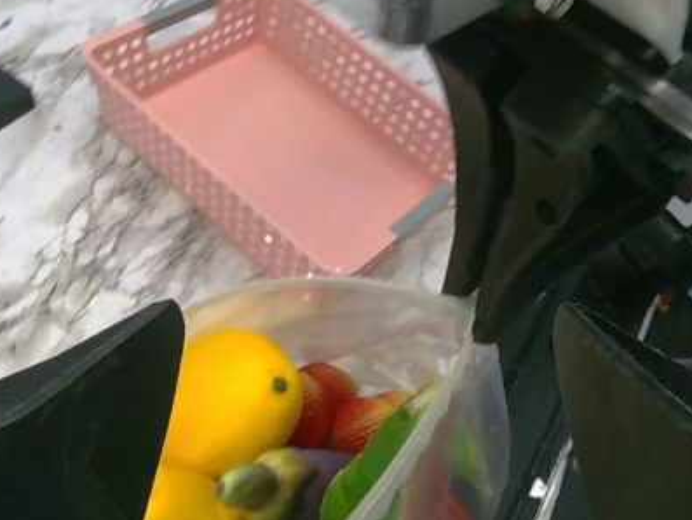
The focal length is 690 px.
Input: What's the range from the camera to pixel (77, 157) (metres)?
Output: 0.599
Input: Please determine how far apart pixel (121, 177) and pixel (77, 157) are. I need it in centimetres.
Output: 4.1
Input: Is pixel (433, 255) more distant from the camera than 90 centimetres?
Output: no
